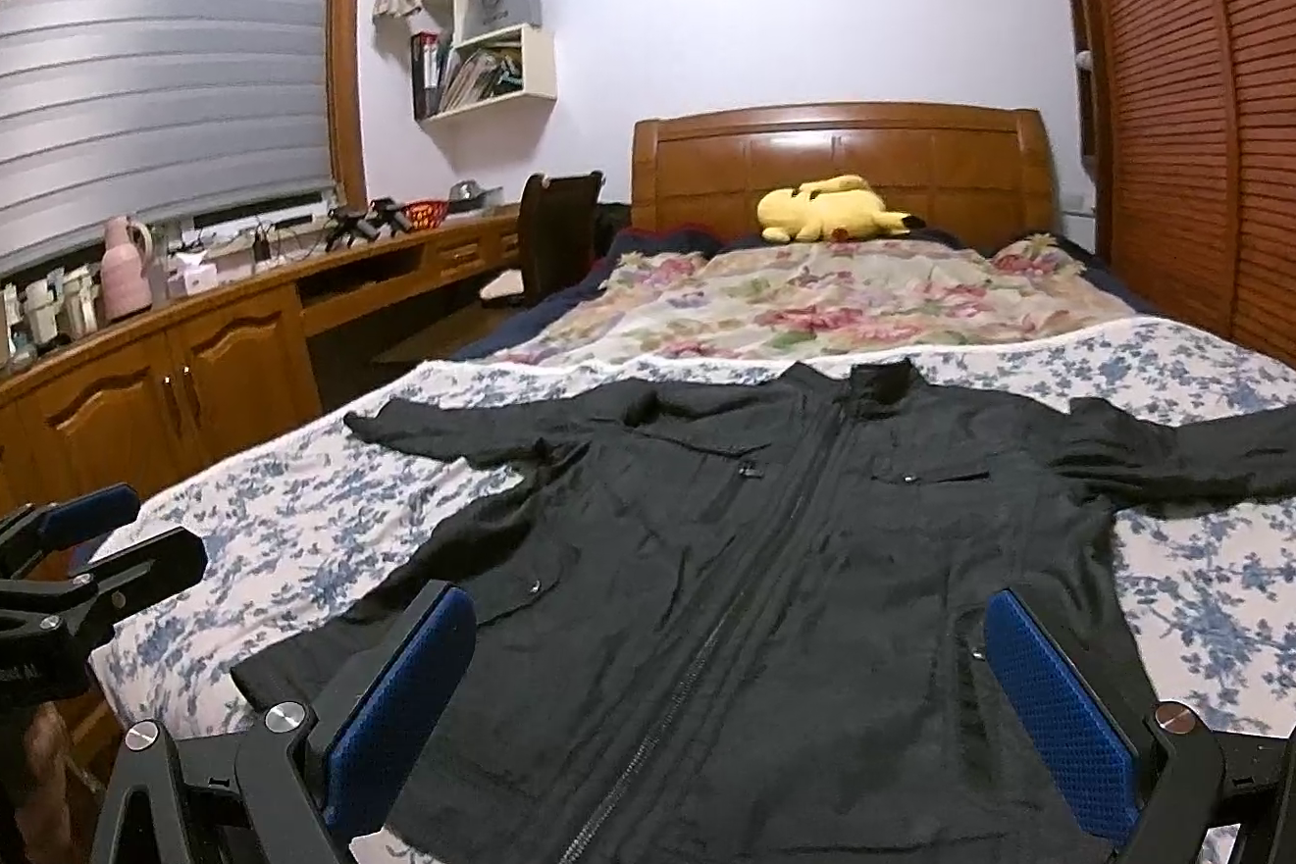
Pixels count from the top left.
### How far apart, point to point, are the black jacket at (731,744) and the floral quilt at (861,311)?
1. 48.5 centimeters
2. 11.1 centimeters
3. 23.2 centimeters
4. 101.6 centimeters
4

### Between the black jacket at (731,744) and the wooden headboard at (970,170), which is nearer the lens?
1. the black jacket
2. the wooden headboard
1

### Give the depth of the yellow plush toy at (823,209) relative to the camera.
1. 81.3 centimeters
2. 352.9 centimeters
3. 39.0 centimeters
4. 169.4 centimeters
4

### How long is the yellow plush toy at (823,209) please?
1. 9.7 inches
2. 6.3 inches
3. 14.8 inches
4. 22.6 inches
3

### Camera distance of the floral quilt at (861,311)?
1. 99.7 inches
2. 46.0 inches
2

